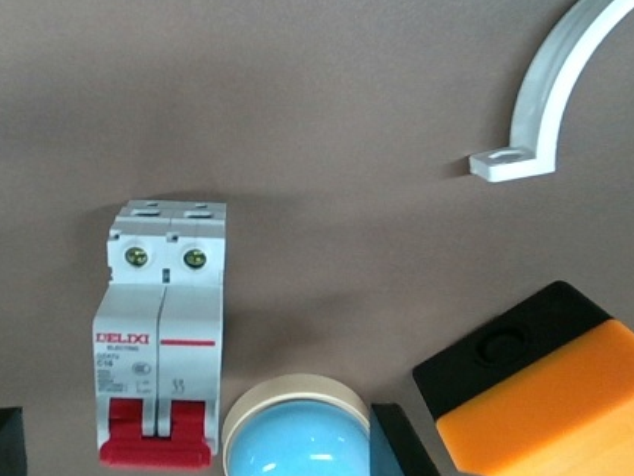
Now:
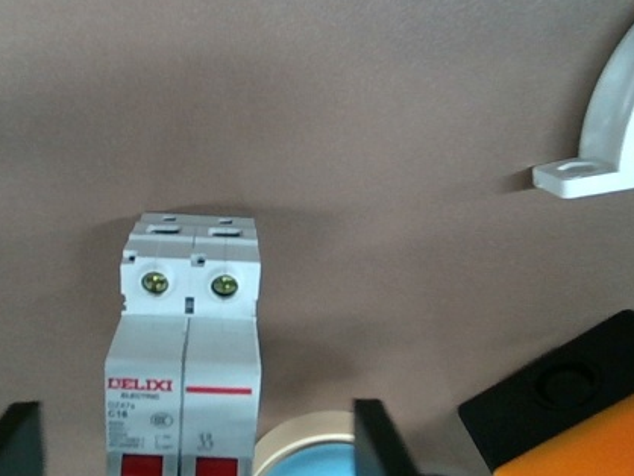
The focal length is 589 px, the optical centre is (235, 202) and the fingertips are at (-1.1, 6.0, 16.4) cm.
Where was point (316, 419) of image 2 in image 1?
[286, 380]
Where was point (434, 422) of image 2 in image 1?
[391, 382]
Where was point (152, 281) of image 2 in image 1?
[134, 255]
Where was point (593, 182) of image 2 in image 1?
[516, 168]
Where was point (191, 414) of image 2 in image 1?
[165, 363]
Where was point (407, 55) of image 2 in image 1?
[356, 59]
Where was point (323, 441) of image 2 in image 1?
[292, 399]
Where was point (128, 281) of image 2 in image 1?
[113, 255]
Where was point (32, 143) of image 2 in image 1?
[32, 140]
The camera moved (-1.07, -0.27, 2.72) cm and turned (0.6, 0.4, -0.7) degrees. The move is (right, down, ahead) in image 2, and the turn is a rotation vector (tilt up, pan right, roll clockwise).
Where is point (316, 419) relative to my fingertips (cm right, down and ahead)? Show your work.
In image 1: (286, 380)
Lens distortion: small
Without the rotation = (286, 380) rotated by (-0.6, -0.4, 0.7) degrees = (280, 387)
Parallax in x = 280 - 316 = -36 px
Pixels from centre = 280 - 235 = 45 px
Depth = (focal length × move right - pixels from centre × move ahead) / parallax = (589 × (-1.07) - 45 × 2.72) / (-36) = (-630.23 - 122.4) / (-36) = -752.63 / (-36) = 20.9 cm
Right of the camera = (x - centre x) × depth / focal length = (316 - 235) × 20.9 / 589 = 2.9 cm
Down from the camera = (y - centre y) × depth / focal length = (419 - 202) × 20.9 / 589 = 7.7 cm
From the fingertips = (right, down, depth) - fingertips = (2.9, 7.7, 20.9) - (-1.1, 6.0, 16.4) = (4.0, 1.7, 4.5) cm
Between the fingers? no
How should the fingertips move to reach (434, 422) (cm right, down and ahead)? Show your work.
In image 1: (391, 382)
Lens distortion: small
Without the rotation = (391, 382) rotated by (-0.6, -0.4, 0.7) degrees = (385, 390)
Parallax in x = 385 - 434 = -49 px
Pixels from centre = 385 - 235 = 150 px
Depth = (focal length × move right - pixels from centre × move ahead) / parallax = (589 × (-1.07) - 150 × 2.72) / (-49) = (-630.23 - 408) / (-49) = -1038.23 / (-49) = 21.2 cm
Right of the camera = (x - centre x) × depth / focal length = (434 - 235) × 21.2 / 589 = 7.2 cm
Down from the camera = (y - centre y) × depth / focal length = (422 - 202) × 21.2 / 589 = 7.9 cm
From the fingertips = (right, down, depth) - fingertips = (7.2, 7.9, 21.2) - (-1.1, 6.0, 16.4) = (8.3, 1.9, 4.8) cm
Between the fingers? no
